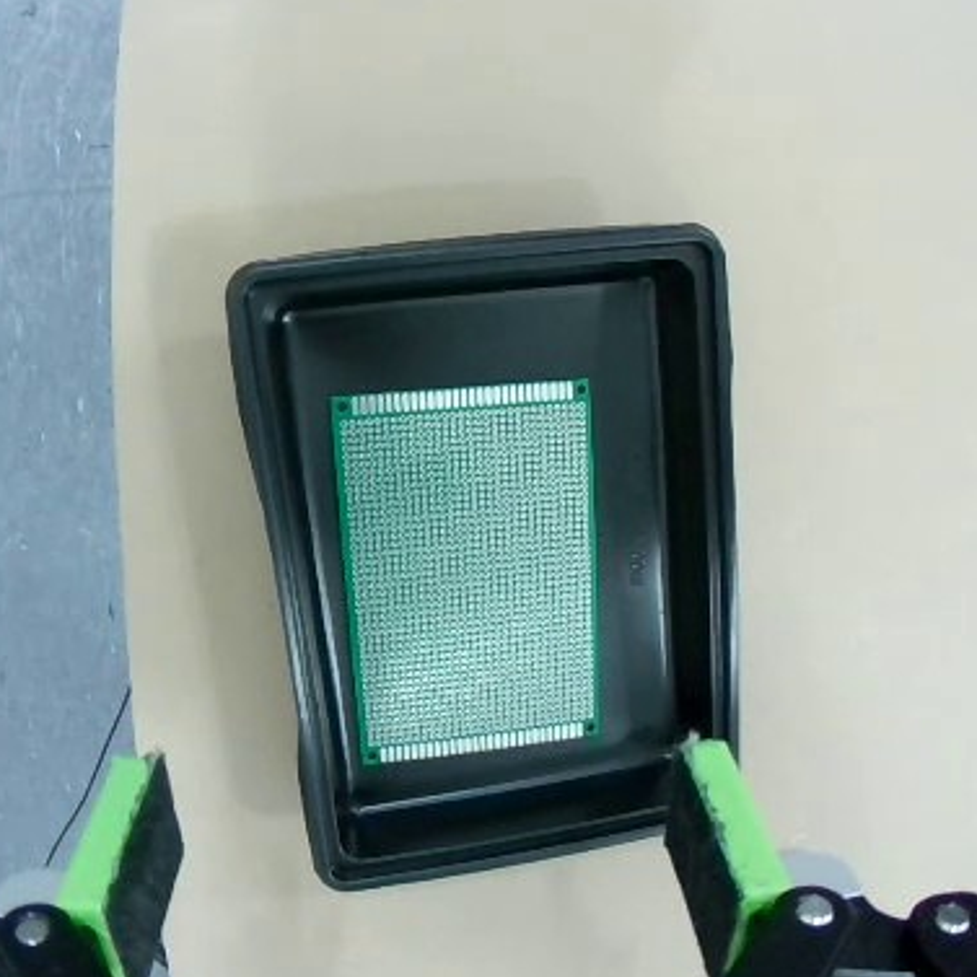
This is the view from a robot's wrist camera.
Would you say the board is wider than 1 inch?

yes

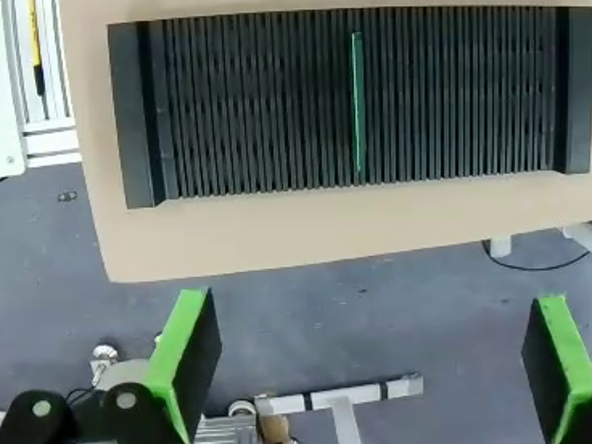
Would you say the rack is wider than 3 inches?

yes

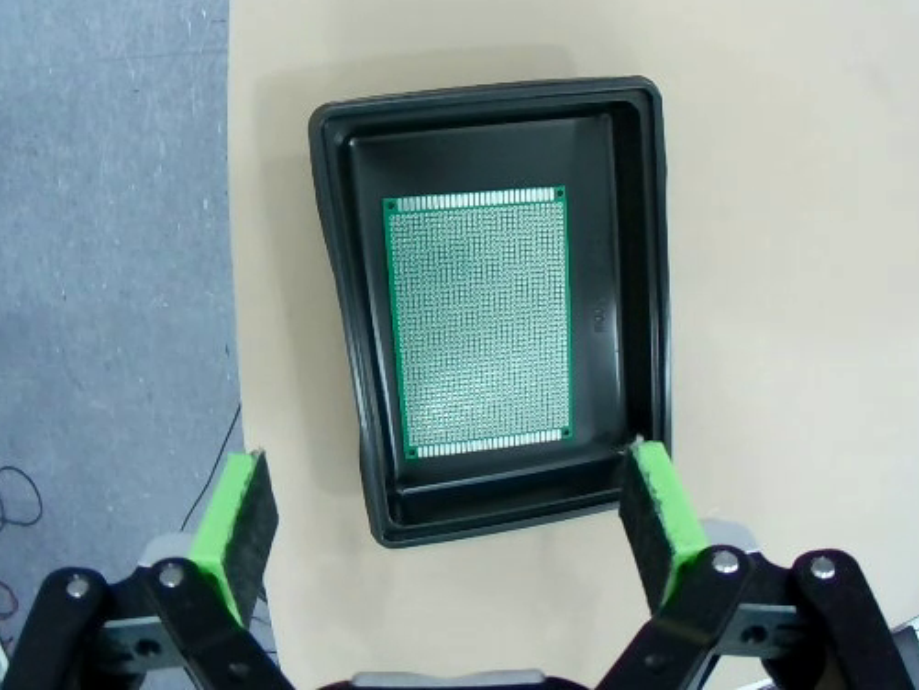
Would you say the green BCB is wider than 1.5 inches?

yes

